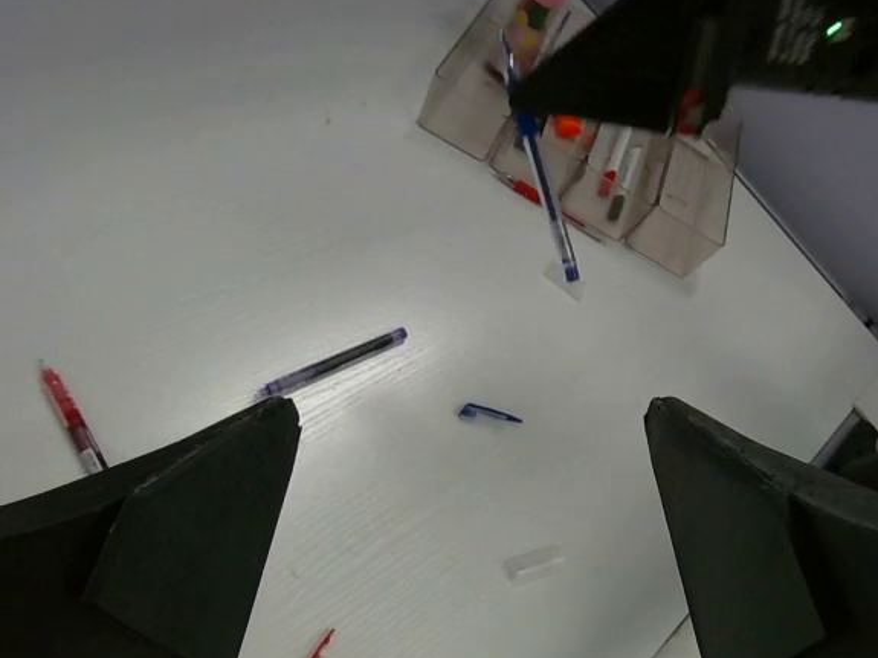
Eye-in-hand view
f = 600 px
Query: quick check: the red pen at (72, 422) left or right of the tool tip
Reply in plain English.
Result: I'd say left.
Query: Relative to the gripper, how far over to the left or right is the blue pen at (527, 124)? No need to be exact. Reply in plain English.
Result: About 24 millimeters right, I think.
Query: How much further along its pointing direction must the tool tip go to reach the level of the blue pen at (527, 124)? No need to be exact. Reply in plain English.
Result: 200 millimeters more.
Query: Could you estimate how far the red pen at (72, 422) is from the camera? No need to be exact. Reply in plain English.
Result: About 340 millimeters from the camera.
